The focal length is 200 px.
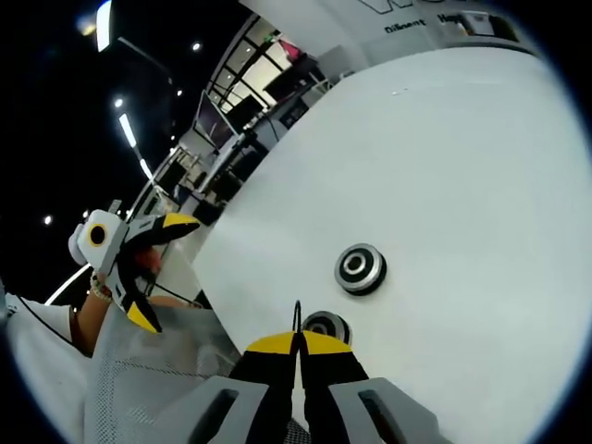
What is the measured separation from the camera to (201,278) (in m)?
0.412

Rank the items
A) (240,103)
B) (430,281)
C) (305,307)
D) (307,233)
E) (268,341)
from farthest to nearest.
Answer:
(240,103)
(307,233)
(305,307)
(430,281)
(268,341)

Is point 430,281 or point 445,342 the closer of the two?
point 445,342

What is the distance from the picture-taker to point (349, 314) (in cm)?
15.2

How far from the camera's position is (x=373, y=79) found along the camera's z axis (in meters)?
0.504

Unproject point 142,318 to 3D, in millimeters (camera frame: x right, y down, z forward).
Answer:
(-167, 90, 146)

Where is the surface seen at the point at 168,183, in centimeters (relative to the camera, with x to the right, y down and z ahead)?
(-222.9, -87.9, 275.2)

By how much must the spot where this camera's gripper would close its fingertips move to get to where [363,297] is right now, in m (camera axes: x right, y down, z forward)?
(0.051, -0.009, 0.027)

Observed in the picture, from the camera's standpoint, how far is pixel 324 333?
0.440 ft

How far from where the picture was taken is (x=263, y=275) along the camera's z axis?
26.2cm

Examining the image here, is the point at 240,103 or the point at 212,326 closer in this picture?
the point at 212,326

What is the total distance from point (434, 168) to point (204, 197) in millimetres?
3800

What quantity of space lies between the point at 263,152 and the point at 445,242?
2.549ft

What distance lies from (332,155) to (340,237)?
0.190m

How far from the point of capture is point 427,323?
0.105 meters

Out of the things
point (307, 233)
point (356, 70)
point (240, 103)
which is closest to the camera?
point (307, 233)

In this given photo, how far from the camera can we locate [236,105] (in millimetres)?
2035

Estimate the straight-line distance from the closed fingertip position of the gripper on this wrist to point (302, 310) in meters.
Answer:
0.062

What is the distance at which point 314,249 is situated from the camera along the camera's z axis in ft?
0.740

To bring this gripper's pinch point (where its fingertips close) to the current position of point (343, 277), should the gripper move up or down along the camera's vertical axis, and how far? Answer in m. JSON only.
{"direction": "up", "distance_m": 0.027}

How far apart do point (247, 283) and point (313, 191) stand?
0.564 feet

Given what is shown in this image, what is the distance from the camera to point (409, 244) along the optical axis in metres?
0.150

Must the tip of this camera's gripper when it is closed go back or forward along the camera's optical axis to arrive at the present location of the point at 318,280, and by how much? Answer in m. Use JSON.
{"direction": "forward", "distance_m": 0.070}

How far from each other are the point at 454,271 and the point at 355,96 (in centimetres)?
58.2

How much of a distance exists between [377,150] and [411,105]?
0.491 feet

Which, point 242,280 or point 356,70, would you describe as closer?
point 242,280

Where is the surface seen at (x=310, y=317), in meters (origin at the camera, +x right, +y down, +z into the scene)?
(0.010, 0.068, 0.150)
